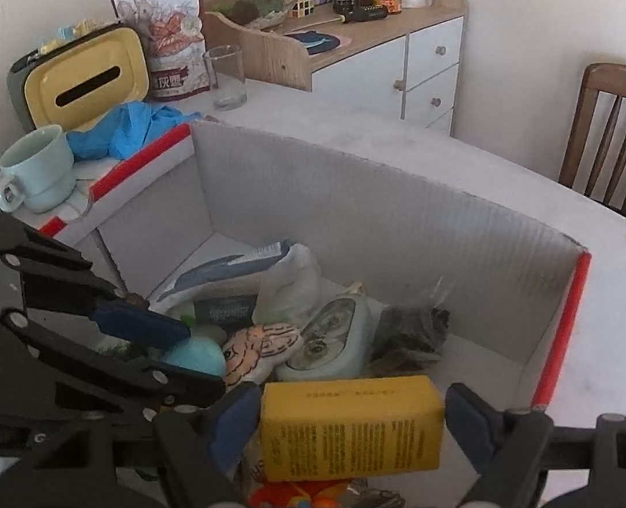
Depth-wise, the mint cup at (34, 168) or the yellow tissue box at (82, 80): which comes first?
Answer: mint cup
Distance between pixel (215, 132) and the mint cup at (34, 168) please
[mm] Digits only.
Answer: 245
what depth is pixel (621, 331) at
[mm] Digits only.
Answer: 262
Can you tell how far pixel (617, 320) is from the camera? [mm] Digits only.
Answer: 270
